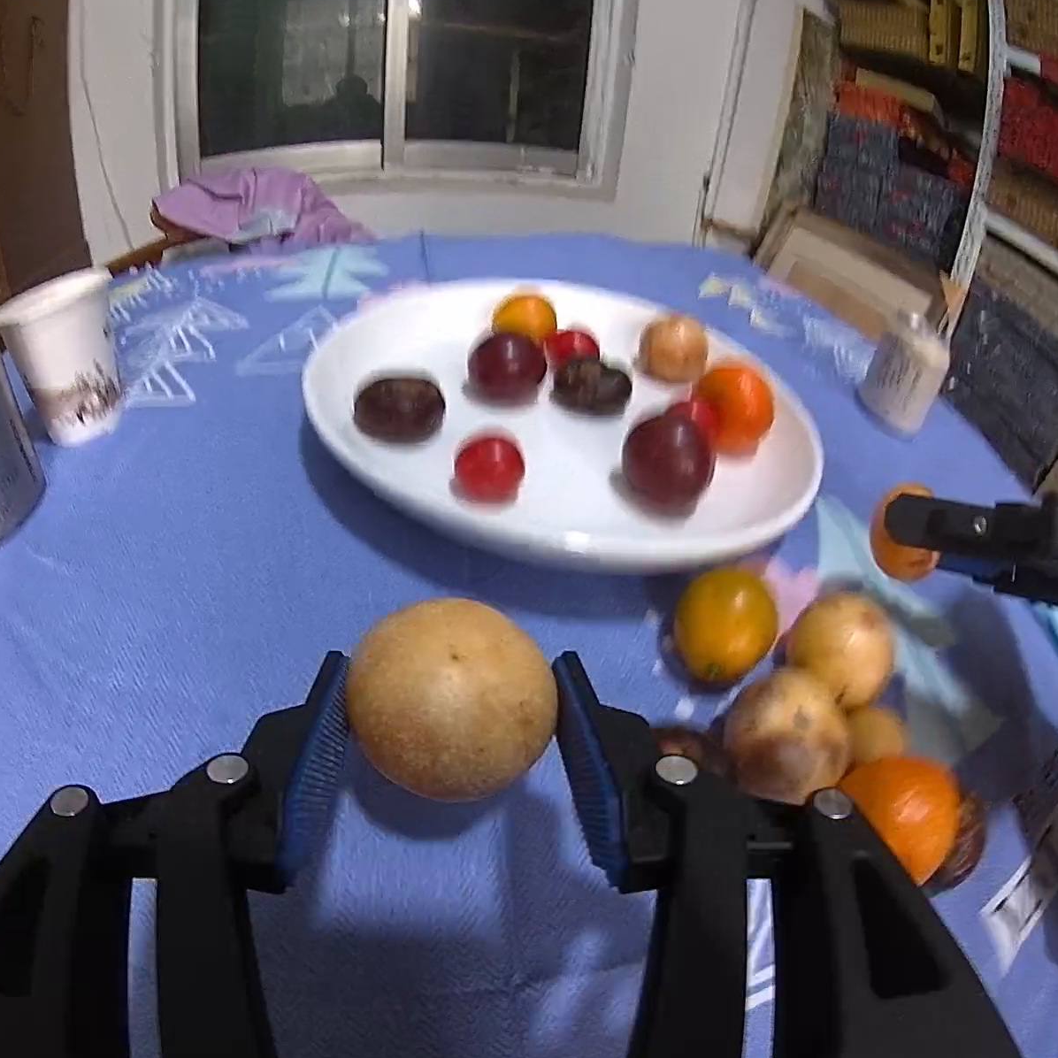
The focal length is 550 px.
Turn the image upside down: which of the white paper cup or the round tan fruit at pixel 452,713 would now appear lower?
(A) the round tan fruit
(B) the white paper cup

B

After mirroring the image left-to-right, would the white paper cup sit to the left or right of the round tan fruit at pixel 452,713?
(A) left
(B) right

B

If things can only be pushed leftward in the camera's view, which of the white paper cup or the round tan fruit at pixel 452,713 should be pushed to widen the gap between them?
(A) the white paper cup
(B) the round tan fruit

A

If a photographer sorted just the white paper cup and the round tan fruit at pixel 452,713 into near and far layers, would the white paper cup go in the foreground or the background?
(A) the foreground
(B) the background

B

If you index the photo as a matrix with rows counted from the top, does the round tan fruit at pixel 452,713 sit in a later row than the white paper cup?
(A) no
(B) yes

B

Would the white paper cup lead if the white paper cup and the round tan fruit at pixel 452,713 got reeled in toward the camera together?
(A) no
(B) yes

A

